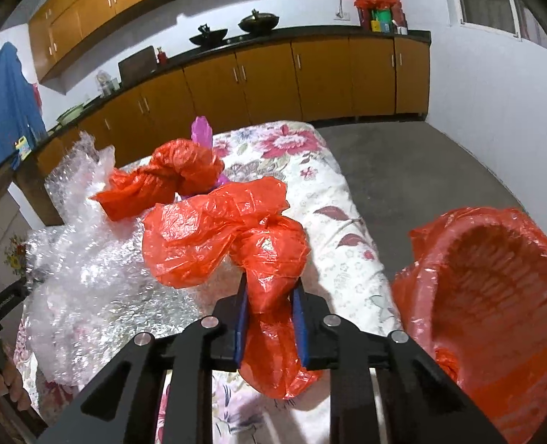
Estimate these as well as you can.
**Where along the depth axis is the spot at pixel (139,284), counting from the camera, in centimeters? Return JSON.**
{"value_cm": 14.2}

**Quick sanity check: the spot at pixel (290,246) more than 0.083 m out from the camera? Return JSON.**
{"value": true}

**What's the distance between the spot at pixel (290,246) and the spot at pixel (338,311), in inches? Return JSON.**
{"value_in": 3.0}

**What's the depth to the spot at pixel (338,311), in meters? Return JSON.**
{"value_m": 0.148}

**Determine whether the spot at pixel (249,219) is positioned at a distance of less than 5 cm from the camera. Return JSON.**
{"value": false}

